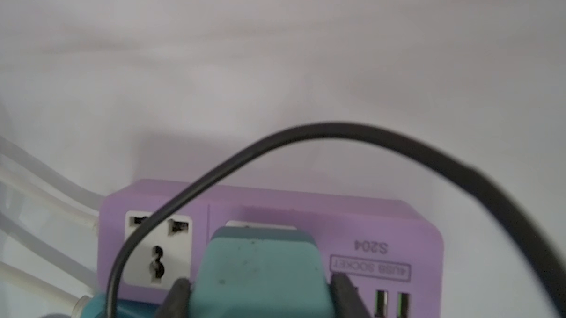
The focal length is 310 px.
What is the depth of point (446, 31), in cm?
15.6
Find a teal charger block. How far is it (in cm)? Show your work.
Location: (260, 287)
Endpoints: (188, 307), (334, 316)
Size in pixels = sqrt((334 - 188)^2 + (316 - 307)^2) = 146 px
Physical size ≈ 3.8 cm
Depth = focal length * physical size / size in pixels = 310 * 3.8 / 146 = 8.1 cm
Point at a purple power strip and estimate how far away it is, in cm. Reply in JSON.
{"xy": [376, 241], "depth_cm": 13.5}
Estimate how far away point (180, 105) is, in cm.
17.4
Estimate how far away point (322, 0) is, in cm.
16.3
